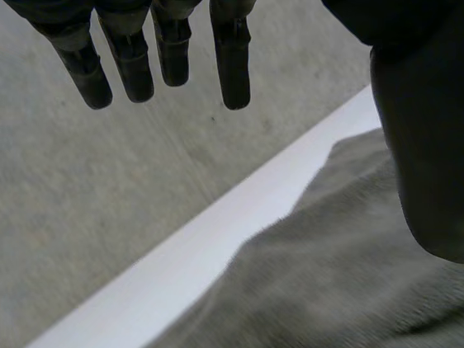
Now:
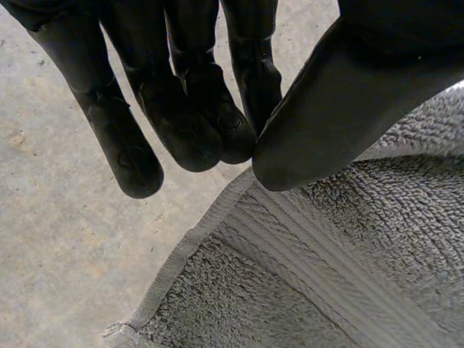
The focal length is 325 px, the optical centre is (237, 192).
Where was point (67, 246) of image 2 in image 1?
[4, 209]
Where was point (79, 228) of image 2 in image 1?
[21, 190]
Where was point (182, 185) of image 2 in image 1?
[142, 159]
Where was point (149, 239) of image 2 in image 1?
[99, 212]
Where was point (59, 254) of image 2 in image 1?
out of view
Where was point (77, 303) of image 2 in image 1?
[9, 274]
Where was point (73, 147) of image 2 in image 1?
[22, 102]
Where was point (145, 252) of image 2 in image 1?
[94, 226]
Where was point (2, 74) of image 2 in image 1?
out of view
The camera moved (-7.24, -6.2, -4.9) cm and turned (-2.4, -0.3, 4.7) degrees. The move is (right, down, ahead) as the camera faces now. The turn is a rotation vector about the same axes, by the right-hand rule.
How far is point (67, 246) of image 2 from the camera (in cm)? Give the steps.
Match in image 1: (4, 209)
Lens distortion: small
Without the rotation = (4, 209) rotated by (2.4, 0.3, -4.7) degrees = (9, 214)
Parallax in x = 9 - 67 = -58 px
Pixels from centre = 9 - 237 = -228 px
Depth = (focal length × move right - pixels from centre × move ahead) / parallax = (325 × (-7.24) - (-228) × (-4.9)) / (-58) = (-2353 - 1117.2) / (-58) = -3470.2 / (-58) = 59.8 cm
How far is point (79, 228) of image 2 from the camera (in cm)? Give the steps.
Match in image 1: (21, 190)
Lens distortion: small
Without the rotation = (21, 190) rotated by (2.4, 0.3, -4.7) degrees = (23, 194)
Parallax in x = 23 - 79 = -56 px
Pixels from centre = 23 - 237 = -214 px
Depth = (focal length × move right - pixels from centre × move ahead) / parallax = (325 × (-7.24) - (-214) × (-4.9)) / (-56) = (-2353 - 1048.6) / (-56) = -3401.6 / (-56) = 60.7 cm
